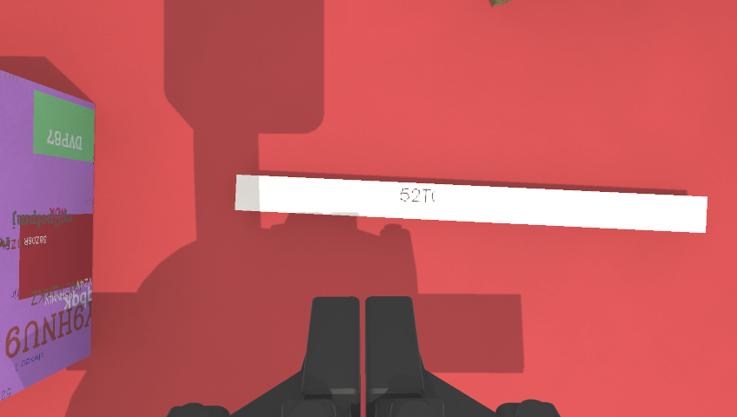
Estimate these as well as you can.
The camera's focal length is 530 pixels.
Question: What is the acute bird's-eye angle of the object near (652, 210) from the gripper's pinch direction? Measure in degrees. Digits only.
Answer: 3

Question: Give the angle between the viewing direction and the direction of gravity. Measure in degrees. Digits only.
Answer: 1

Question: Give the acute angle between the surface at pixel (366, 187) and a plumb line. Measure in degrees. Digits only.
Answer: 90

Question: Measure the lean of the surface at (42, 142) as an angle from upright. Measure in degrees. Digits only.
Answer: 0

